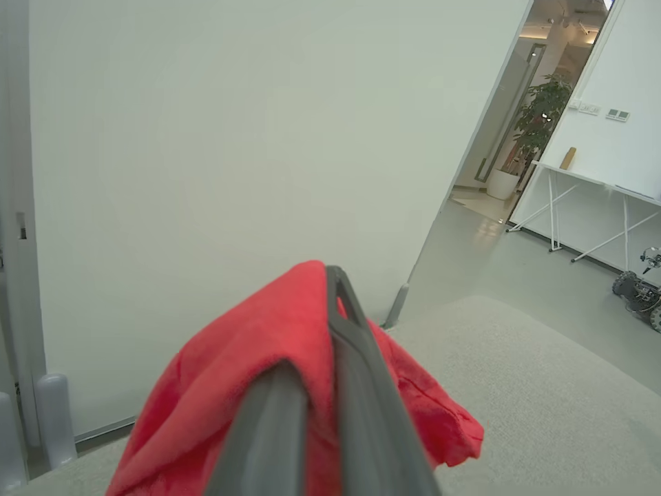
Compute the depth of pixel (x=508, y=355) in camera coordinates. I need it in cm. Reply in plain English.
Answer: Approximately 67.2 cm.
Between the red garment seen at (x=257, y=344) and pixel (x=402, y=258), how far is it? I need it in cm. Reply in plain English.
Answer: 102.8 cm or so.
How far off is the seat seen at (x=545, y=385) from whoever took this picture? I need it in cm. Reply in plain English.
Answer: Roughly 61.5 cm from the viewpoint.
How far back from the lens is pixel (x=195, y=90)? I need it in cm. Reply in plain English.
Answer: About 44.1 cm from the camera.
